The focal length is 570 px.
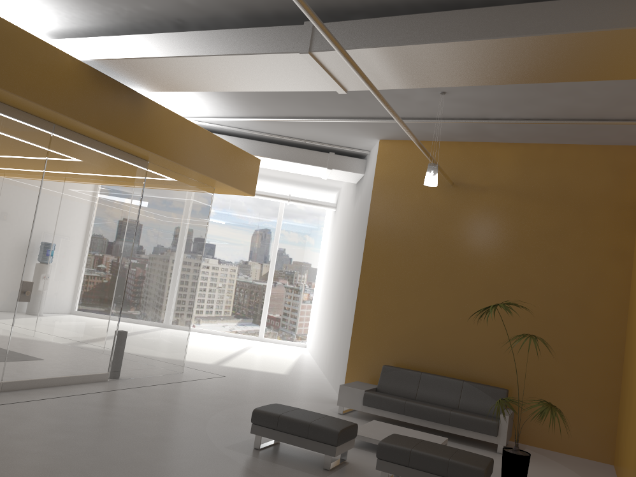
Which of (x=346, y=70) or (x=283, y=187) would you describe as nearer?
(x=346, y=70)

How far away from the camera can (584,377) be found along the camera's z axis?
7995 millimetres

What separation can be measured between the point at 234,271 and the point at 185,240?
7.96m

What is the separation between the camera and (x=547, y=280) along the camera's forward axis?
8383mm

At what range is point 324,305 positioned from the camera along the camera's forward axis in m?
14.2

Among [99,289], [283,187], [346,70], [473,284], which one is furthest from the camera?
[283,187]

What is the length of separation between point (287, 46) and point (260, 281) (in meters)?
12.3

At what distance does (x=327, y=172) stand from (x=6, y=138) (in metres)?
6.02

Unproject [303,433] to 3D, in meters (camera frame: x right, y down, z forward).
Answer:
(-0.15, 1.96, 5.70)

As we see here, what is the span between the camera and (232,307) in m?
17.3

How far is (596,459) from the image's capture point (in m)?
7.79

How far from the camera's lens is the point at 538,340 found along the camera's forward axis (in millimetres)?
8307

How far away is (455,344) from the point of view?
879 centimetres

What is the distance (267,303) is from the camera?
17379 mm

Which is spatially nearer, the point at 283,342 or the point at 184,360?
the point at 184,360

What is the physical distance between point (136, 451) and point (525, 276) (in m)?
5.98

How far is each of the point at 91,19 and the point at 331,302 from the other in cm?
798

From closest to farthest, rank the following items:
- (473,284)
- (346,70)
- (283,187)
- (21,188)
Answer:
(346,70), (21,188), (473,284), (283,187)

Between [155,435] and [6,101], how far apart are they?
4.01 m

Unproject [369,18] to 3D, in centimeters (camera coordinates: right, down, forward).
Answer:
(48, -206, 530)

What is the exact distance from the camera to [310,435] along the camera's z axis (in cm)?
566

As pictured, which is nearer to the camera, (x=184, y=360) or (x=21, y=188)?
(x=21, y=188)

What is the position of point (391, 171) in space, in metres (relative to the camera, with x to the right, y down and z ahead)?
(1.26, -1.14, 9.66)
